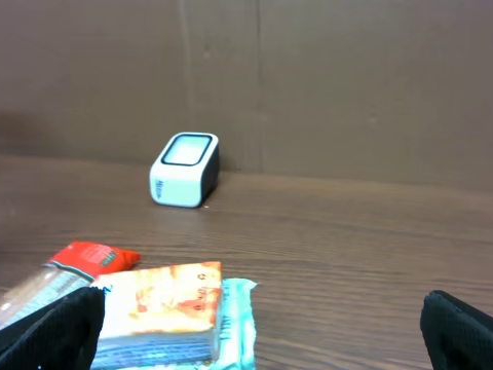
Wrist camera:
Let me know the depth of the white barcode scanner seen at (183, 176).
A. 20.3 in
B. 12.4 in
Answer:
A.
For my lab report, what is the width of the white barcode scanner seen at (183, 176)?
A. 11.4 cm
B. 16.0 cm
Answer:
A.
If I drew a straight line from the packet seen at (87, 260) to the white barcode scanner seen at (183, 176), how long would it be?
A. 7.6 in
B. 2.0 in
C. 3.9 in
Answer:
A.
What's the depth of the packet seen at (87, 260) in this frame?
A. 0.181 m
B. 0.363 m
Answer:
B.
